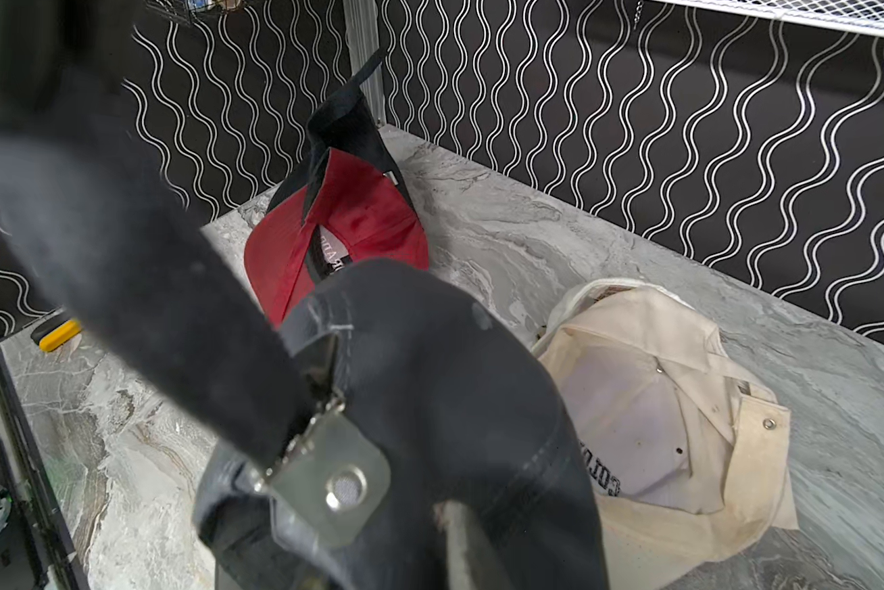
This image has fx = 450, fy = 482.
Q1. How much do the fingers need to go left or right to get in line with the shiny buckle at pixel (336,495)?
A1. 0.4 inches left.

